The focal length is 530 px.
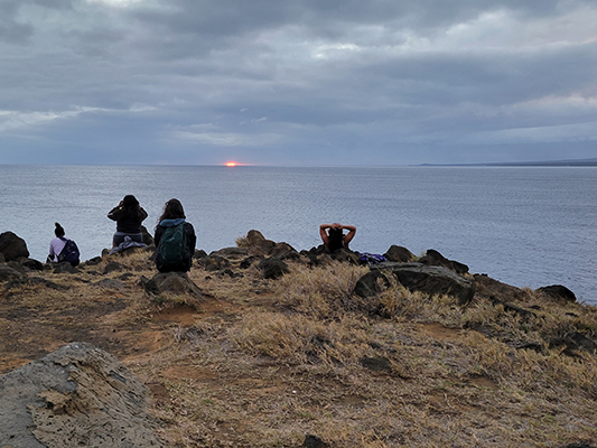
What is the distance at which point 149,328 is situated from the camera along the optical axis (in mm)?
7771

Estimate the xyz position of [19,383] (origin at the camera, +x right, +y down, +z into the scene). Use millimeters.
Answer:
(-2047, 1175, 3702)

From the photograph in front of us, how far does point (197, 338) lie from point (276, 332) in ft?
3.71

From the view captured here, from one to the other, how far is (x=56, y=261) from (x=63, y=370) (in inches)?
483

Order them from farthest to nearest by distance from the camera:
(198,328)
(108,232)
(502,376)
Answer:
(108,232) > (198,328) > (502,376)

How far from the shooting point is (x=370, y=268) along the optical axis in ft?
34.7

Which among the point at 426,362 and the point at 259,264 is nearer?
the point at 426,362

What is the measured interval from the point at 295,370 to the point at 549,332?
440cm

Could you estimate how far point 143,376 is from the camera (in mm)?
5439

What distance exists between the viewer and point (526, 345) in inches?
288

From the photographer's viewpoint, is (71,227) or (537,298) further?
(71,227)

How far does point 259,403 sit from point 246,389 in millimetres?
406

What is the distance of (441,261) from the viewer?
16293mm

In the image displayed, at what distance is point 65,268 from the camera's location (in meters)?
12.6

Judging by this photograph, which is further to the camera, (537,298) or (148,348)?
(537,298)

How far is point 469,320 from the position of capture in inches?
330

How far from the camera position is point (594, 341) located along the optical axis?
312 inches

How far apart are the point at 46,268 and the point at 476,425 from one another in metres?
12.0

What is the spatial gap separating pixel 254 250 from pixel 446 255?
62.1 ft

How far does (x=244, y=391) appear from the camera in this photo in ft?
17.3

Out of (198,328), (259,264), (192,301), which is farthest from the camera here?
(259,264)

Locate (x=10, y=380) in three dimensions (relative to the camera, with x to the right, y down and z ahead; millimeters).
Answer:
(-2133, 1162, 3732)

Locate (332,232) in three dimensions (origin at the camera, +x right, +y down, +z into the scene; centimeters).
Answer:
(92, 25, 1547)
